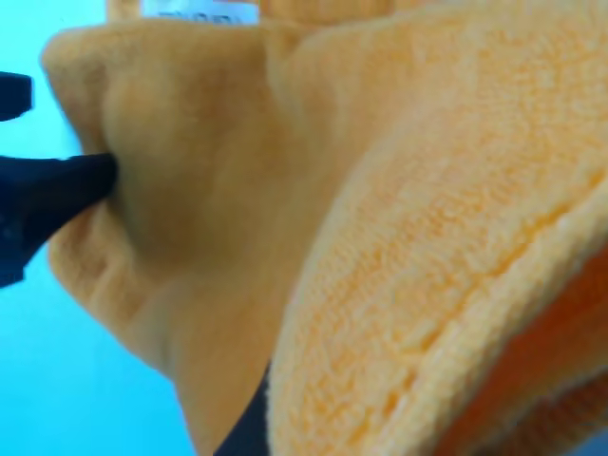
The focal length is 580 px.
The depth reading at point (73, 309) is 33cm.
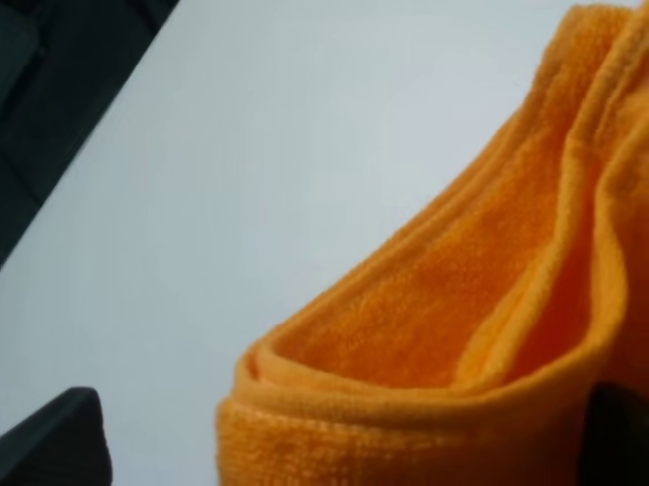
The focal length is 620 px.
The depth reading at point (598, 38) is 12cm.
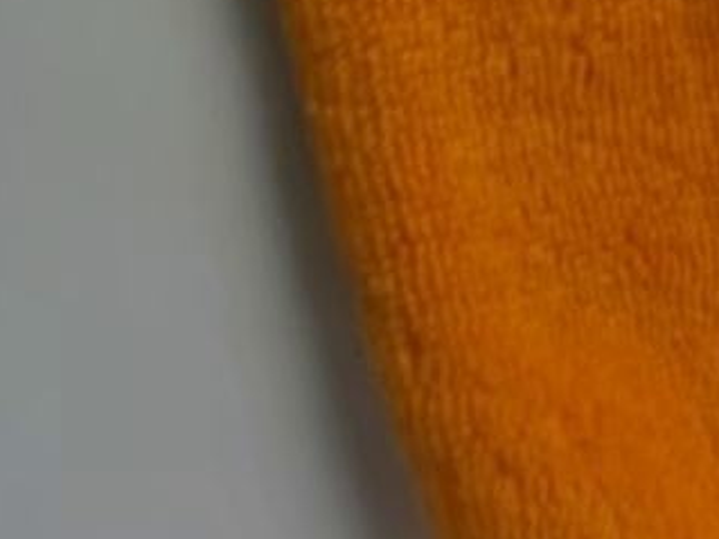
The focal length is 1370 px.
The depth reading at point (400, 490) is 16cm.
